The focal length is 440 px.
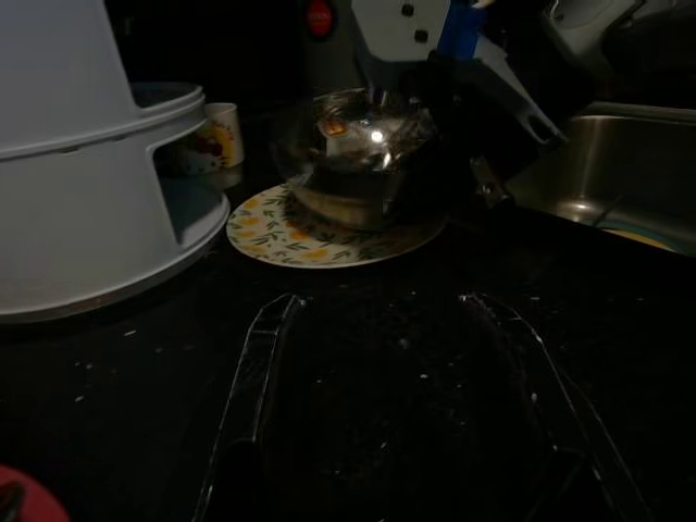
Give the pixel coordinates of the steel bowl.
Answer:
(353, 152)

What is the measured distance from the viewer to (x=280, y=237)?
369 millimetres

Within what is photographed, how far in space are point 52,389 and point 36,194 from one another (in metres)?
0.112

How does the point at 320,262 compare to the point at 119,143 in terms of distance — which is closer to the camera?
the point at 119,143

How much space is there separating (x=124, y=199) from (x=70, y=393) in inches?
4.76

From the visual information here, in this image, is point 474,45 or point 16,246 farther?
point 16,246

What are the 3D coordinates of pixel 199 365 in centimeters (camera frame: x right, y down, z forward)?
(-8.5, 6.3, 24.6)

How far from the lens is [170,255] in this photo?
32.1 centimetres

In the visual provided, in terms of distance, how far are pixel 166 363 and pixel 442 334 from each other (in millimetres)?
159

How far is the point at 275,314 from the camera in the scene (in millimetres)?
91

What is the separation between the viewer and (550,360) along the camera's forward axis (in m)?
0.077

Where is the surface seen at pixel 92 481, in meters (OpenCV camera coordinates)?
(-0.111, 0.098, 0.187)

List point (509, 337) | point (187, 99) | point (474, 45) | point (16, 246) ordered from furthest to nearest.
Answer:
point (187, 99) → point (16, 246) → point (474, 45) → point (509, 337)

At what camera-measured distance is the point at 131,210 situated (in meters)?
0.289

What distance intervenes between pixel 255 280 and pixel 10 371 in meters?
0.152

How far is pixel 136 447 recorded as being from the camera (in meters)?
0.201

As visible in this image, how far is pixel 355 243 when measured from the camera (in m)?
0.348

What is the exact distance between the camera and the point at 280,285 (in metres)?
0.311
